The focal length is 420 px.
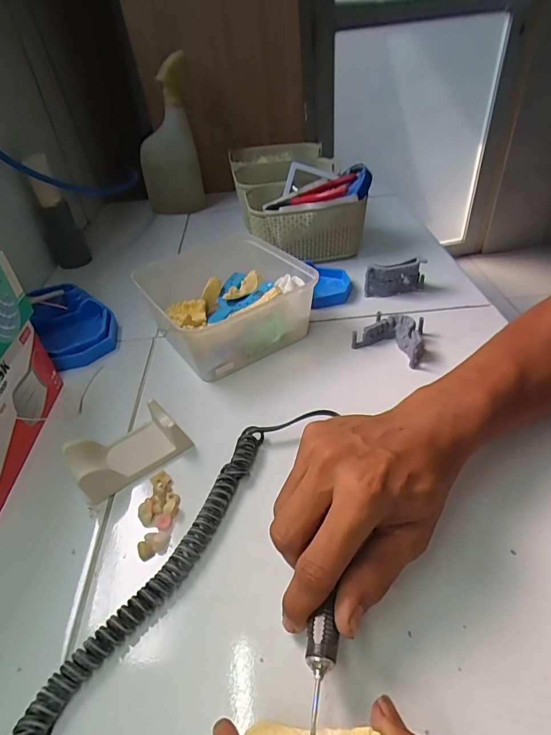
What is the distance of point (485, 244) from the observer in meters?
1.994

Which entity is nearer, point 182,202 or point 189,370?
point 189,370

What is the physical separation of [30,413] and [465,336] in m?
0.432

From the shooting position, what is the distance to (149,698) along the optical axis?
238mm

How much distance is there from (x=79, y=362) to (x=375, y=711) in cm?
40.3

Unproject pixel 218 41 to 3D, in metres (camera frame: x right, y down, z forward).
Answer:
(-0.090, -0.511, 0.660)

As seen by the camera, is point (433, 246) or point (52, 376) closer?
point (52, 376)

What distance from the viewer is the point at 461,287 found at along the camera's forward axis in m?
0.532

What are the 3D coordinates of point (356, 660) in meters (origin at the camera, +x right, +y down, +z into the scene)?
(0.046, 0.166, 0.238)

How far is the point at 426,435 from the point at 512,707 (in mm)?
144

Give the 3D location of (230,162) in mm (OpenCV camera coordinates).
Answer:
(-76, -348, 716)

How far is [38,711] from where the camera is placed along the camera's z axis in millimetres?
221

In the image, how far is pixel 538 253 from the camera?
6.827ft

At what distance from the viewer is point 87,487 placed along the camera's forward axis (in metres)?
0.317

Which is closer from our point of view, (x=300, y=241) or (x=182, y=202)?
(x=300, y=241)

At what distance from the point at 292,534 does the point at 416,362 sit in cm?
24.3

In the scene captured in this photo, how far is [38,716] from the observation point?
0.219 meters

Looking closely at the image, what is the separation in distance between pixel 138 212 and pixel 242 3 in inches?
14.53

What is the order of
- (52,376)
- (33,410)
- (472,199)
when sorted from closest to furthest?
(33,410)
(52,376)
(472,199)

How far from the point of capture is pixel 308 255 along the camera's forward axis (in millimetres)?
587

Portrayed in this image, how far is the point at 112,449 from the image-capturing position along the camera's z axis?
0.361 meters

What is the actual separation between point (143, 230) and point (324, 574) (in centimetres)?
72.9

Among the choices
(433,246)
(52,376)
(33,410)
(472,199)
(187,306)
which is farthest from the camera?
(472,199)
